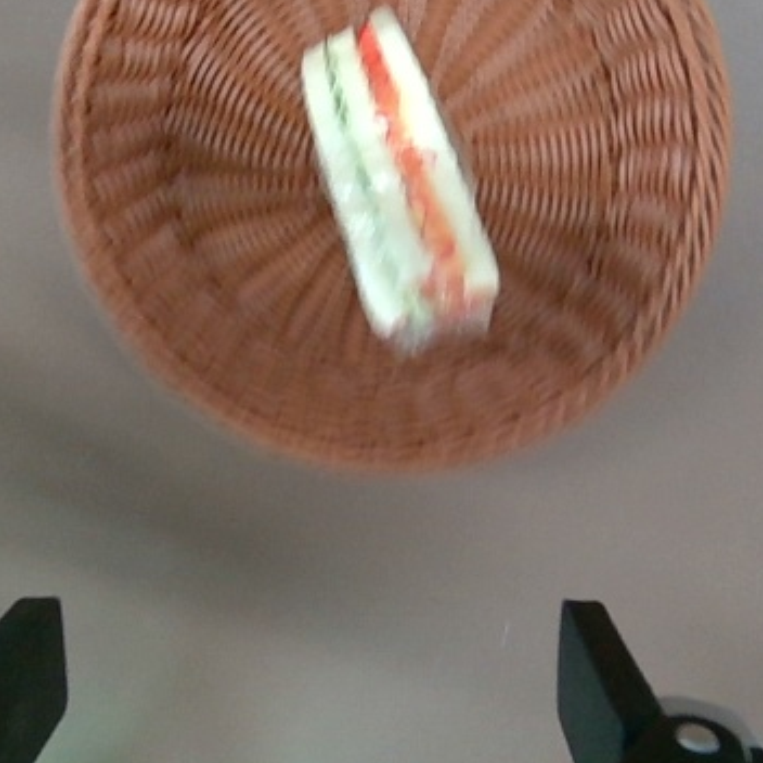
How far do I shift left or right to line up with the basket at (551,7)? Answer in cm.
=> 9.0 centimetres to the right.
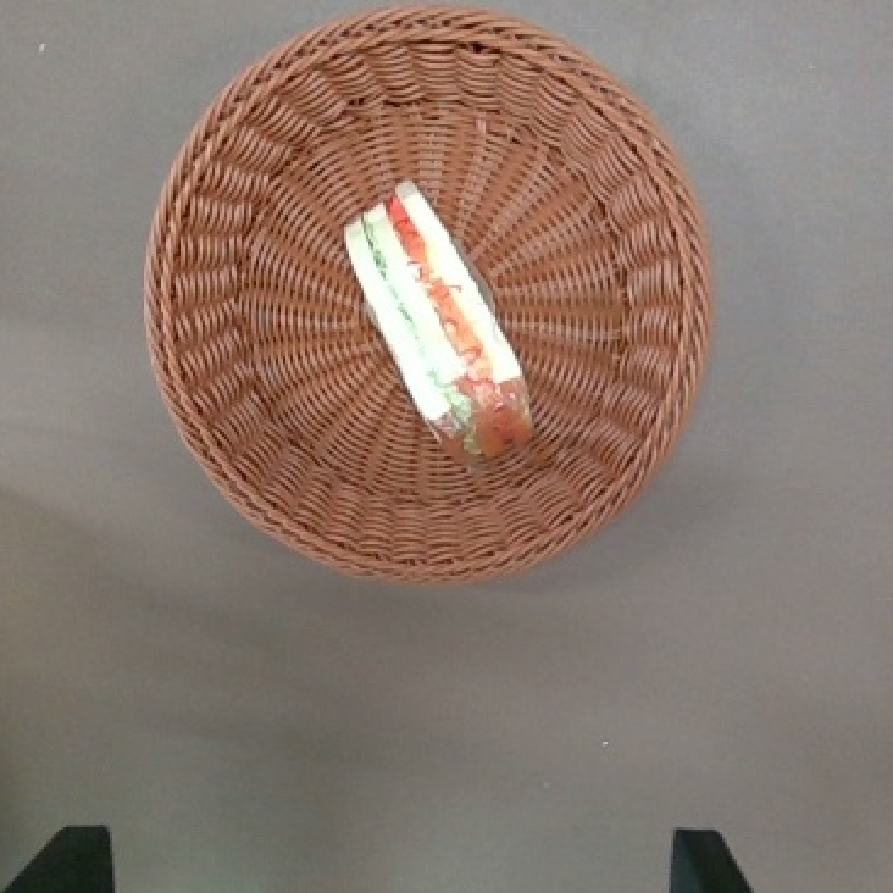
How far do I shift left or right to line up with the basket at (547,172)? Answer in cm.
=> 5.6 centimetres to the right.
